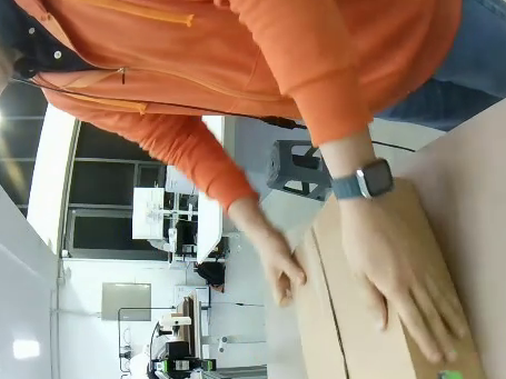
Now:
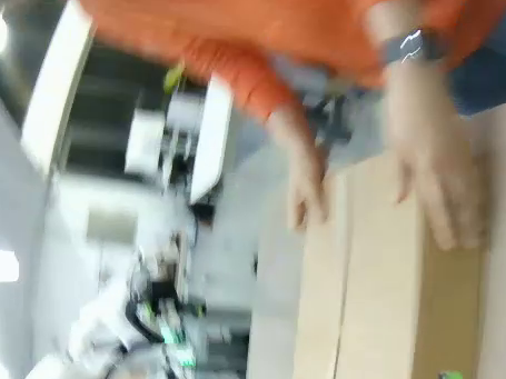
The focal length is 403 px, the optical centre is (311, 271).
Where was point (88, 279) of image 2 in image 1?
[109, 354]
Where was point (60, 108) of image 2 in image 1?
[60, 190]
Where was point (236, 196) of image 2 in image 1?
[243, 255]
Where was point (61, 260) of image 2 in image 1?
[81, 338]
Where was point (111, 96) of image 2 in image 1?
[108, 172]
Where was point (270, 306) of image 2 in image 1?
[282, 355]
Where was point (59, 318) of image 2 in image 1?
out of view
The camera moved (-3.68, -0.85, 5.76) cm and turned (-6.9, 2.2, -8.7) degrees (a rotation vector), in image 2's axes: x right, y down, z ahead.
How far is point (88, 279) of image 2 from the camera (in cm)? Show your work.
Same point in image 1: (109, 354)
Lens distortion: too large to triangulate
Depth by eye: about 482.1 cm
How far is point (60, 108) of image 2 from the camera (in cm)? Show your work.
Same point in image 1: (60, 190)
Lens distortion: too large to triangulate
Depth by eye: about 420.8 cm
